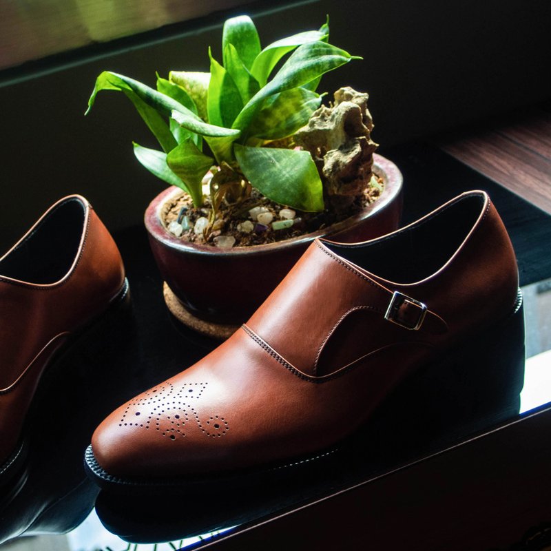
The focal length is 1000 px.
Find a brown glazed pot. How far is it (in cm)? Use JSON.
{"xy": [256, 265], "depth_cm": 66.7}
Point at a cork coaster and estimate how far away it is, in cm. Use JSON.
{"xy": [195, 320], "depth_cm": 73.3}
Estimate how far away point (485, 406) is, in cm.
62.6
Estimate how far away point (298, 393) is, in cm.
57.9
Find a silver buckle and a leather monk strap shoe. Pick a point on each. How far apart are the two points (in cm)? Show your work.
Silver buckle: pixel (397, 308), depth ≈ 57.4 cm
Leather monk strap shoe: pixel (324, 352), depth ≈ 57.9 cm
Gap in the image plane ≈ 4.9 cm
Depth gap = 57.9 − 57.4 = 0.5 cm
Distance = √(gap in the image plane² + depth gap²) = √(4.9² + 0.5²) = 4.9 cm
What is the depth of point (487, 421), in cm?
61.5
